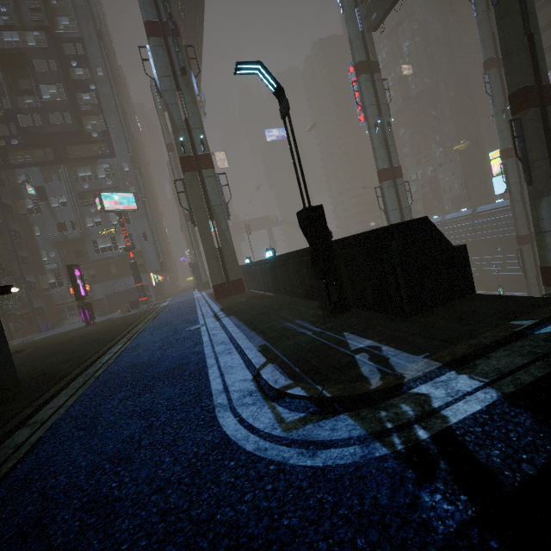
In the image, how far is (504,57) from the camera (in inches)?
546

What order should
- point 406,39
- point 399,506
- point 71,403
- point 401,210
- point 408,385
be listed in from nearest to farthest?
point 399,506
point 408,385
point 71,403
point 401,210
point 406,39

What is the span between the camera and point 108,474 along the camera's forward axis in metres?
3.08

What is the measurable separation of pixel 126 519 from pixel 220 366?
10.8ft

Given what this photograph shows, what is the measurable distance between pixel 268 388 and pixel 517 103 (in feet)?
61.1

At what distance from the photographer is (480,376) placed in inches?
126

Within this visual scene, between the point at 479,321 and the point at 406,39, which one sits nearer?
the point at 479,321

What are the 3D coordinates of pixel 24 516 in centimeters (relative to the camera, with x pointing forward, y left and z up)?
(275, 251, -241)

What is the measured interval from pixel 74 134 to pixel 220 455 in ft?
140

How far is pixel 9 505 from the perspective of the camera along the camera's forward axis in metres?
2.96

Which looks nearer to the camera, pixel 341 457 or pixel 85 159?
pixel 341 457

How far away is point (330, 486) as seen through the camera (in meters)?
2.23

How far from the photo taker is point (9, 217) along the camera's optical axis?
104 feet

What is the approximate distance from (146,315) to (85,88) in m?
32.4

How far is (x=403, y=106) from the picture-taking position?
66438 mm

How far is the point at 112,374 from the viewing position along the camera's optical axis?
7129mm

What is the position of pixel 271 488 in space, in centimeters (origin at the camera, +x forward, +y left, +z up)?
(235, 3, -182)

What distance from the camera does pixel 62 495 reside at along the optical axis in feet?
9.59

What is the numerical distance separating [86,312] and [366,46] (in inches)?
1286

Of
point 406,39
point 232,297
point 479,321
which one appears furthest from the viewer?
point 406,39

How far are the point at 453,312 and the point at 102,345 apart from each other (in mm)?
12792

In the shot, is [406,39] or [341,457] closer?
[341,457]

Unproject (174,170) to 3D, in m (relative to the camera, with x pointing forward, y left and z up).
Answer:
(34.94, 12.83, 13.37)
